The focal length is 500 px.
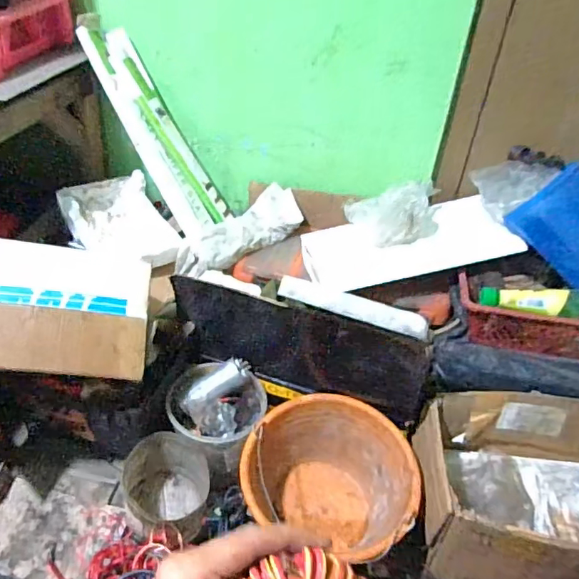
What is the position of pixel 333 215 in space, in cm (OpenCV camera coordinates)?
(7.4, -14.7, 106.1)

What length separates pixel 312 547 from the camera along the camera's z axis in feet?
0.874

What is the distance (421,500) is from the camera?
2.494ft

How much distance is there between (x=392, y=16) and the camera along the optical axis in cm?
88.8

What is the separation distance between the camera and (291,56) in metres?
0.960

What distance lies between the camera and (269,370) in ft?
2.921

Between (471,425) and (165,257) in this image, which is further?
(165,257)

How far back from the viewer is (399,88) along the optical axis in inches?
36.93

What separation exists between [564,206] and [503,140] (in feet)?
0.544

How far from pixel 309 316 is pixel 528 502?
1.457 feet

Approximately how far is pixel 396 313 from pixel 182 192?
1.706 feet

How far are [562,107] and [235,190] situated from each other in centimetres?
59.7

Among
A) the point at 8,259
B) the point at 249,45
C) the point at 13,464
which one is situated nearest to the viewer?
the point at 8,259

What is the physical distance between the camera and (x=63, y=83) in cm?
94.5

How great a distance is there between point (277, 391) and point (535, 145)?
0.612 m

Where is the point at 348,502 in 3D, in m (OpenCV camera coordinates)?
(0.088, 0.365, 0.881)

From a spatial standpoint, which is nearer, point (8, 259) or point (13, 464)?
point (8, 259)

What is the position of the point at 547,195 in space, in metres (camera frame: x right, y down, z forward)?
(0.387, -0.145, 0.888)

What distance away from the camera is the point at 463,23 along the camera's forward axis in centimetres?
86.3

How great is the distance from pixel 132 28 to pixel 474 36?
0.617 meters

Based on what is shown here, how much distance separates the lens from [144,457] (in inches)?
32.03

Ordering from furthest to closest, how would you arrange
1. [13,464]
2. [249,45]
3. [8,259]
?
1. [249,45]
2. [13,464]
3. [8,259]

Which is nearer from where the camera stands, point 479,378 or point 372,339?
point 372,339
